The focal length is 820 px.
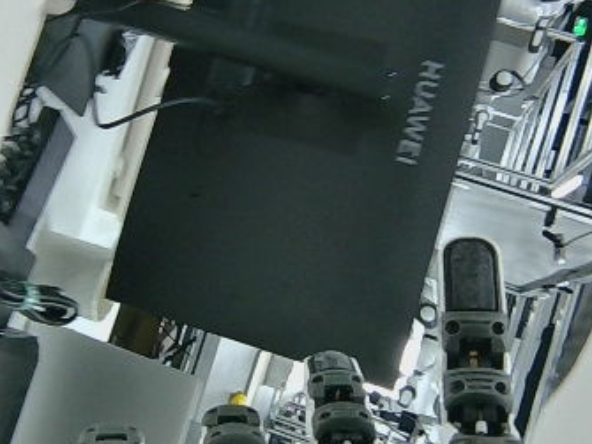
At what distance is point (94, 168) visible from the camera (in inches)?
38.25

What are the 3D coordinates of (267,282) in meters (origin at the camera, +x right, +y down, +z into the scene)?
(-0.029, 0.061, 0.832)

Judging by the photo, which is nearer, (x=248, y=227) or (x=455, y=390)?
(x=455, y=390)

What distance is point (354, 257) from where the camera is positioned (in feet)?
2.664

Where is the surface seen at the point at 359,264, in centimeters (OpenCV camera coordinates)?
(6.3, 4.2, 80.9)

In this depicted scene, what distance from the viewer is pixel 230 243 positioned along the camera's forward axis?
0.850m

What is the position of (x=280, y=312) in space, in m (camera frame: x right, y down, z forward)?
(-0.016, 0.091, 0.823)

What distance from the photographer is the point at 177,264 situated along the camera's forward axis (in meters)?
0.864

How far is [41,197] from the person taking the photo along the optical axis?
84.4 cm

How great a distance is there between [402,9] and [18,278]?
47.5 cm

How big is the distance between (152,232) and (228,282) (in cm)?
10.6

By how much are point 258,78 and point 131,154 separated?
8.34 inches

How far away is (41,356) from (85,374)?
0.055 m

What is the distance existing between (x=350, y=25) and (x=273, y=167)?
0.167m

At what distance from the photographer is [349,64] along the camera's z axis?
79.3 cm

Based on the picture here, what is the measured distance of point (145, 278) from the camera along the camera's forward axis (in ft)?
2.877

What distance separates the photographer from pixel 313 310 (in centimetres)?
81.4

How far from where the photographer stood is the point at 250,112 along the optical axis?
0.864 meters

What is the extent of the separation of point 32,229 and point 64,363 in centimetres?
19.2

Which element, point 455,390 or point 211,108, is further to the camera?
point 211,108
